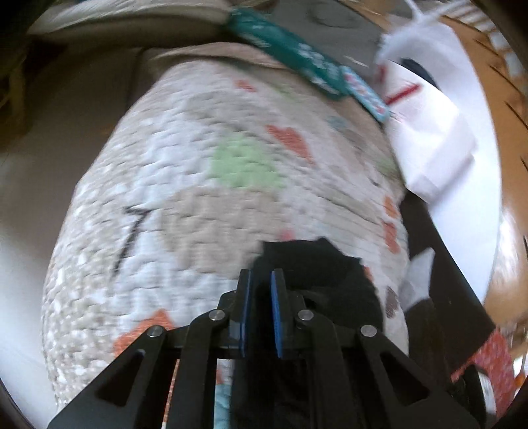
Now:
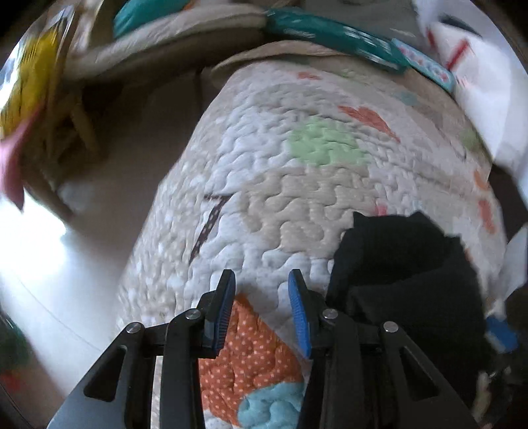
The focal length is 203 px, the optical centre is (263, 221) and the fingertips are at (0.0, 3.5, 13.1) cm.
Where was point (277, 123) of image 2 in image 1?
[203, 136]
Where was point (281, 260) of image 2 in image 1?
[196, 279]
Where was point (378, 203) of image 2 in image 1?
[286, 227]
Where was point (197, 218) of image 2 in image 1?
[118, 232]
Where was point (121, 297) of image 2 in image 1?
[47, 308]
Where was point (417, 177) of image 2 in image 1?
[327, 202]
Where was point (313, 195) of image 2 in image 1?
[227, 218]
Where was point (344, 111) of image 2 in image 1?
[270, 131]
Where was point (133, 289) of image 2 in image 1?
[59, 301]
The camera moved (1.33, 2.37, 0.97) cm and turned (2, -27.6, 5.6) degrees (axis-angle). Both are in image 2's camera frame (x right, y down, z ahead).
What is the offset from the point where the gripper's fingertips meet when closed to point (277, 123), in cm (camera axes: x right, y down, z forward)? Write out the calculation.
In image 1: (203, 136)
Lens distortion: too large to triangulate
Depth by eye ≈ 20.3 cm
Right of the camera ≈ 1.5 cm
Down from the camera ≈ -10.7 cm
From the fingertips = (right, down, depth) - fingertips = (1.5, -10.7, 20.3) - (0.0, 3.5, 13.1) = (1.5, -14.2, 7.2) cm
Between the fingers? no
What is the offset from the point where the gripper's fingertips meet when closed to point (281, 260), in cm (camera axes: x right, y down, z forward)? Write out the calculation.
In image 1: (196, 279)
Lens distortion: too large to triangulate
Depth by eye ≈ 13.9 cm
Right of the camera = (x - centre x) × depth / focal length = (281 - 263) × 13.9 / 203 = 1.2 cm
Down from the camera = (y - centre y) × depth / focal length = (260 - 221) × 13.9 / 203 = 2.7 cm
From the fingertips = (right, down, depth) - fingertips = (1.2, 2.7, 13.9) - (0.0, 3.5, 13.1) = (1.2, -0.8, 0.8) cm
Between the fingers? maybe
